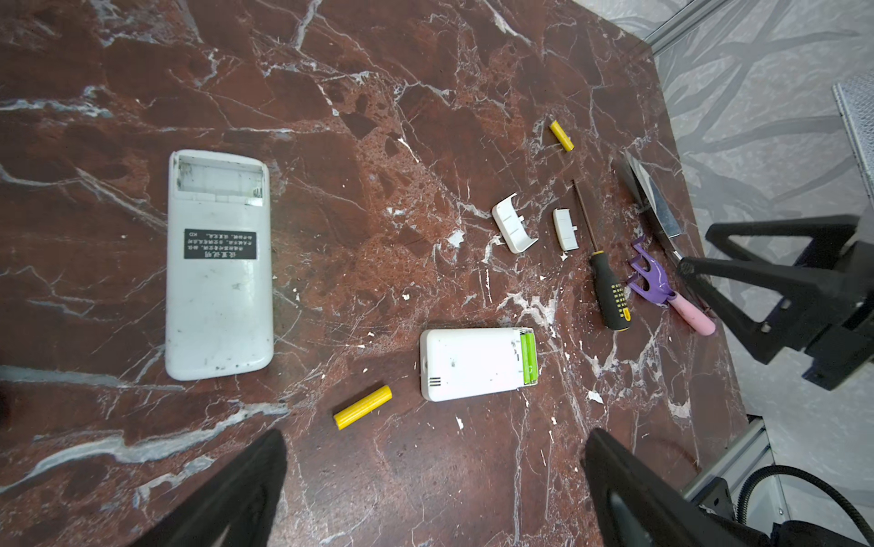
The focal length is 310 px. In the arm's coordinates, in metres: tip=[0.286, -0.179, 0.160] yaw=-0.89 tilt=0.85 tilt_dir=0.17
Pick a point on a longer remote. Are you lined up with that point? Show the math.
Longer remote: at (219, 266)
Where the gripper would land, going straight down: (329, 397)
Error right in the picture: about -0.076 m
Error up in the picture: about 0.078 m
Picture right, in the arm's axes = (cos(yaw), sin(yaw)) = (cos(-0.89), sin(-0.89)) = (0.629, -0.777)
Picture up, in the arm's axes = (-sin(yaw), cos(yaw)) = (0.777, 0.629)
Move = error right * picture right + error up * picture up = -0.076 * (0.629, -0.777) + 0.078 * (0.777, 0.629) = (0.013, 0.108) m
Goal = tip + move = (0.286, -0.179) + (0.013, 0.108) = (0.299, -0.071) m
Distance to move = sqrt(0.013^2 + 0.108^2) = 0.109 m
Lined up (within 0.02 m)? 0.109 >= 0.02, so no
